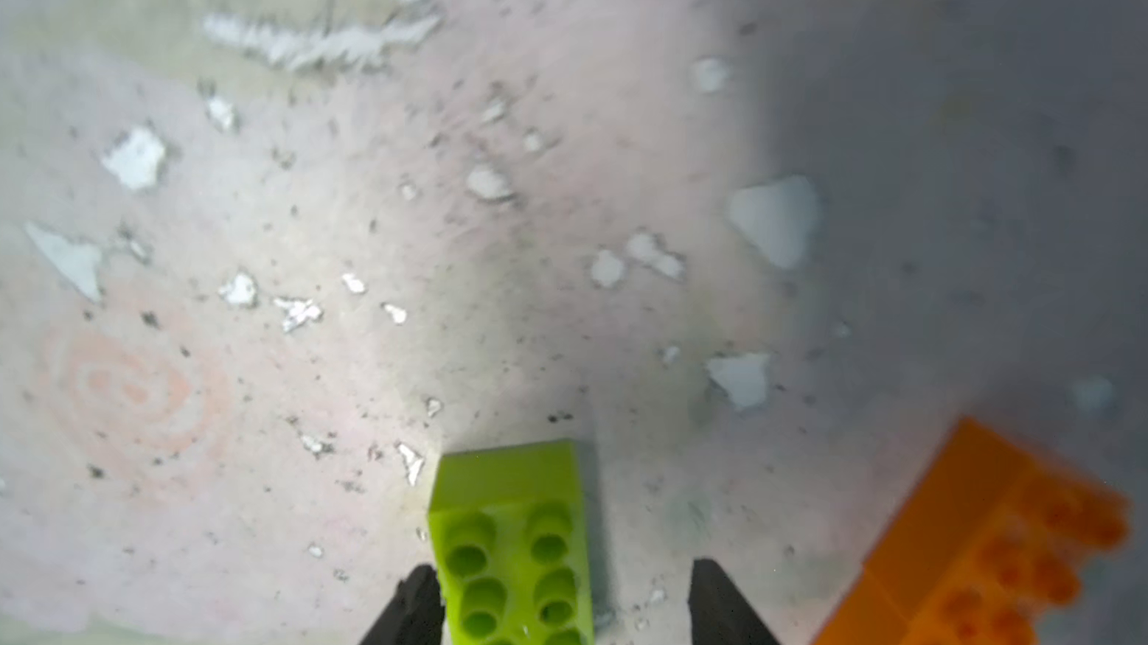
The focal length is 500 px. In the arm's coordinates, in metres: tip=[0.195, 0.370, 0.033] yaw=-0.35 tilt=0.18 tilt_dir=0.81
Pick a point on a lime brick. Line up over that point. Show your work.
Lime brick: pixel (520, 577)
Spot straight below the gripper: (554, 571)
Error right in the image ≈ -0.007 m
Error up in the image ≈ -0.002 m
Image right, in the arm's axes = (cos(yaw), sin(yaw)) = (cos(-0.35), sin(-0.35)) = (0.939, -0.343)
Image up, in the arm's axes = (-sin(yaw), cos(yaw)) = (0.343, 0.939)
Move = error right × image right + error up × image up = -0.007 × (0.939, -0.343) + (-0.002) × (0.343, 0.939) = (-0.007, 0.001) m
Target = tip + move = (0.195, 0.370) + (-0.007, 0.001) = (0.188, 0.371) m
Distance to move = √((-0.007)² + 0.001²) = 0.007 m
Lined up before moving (within 0.02 m)? 0.007 < 0.02, so yes
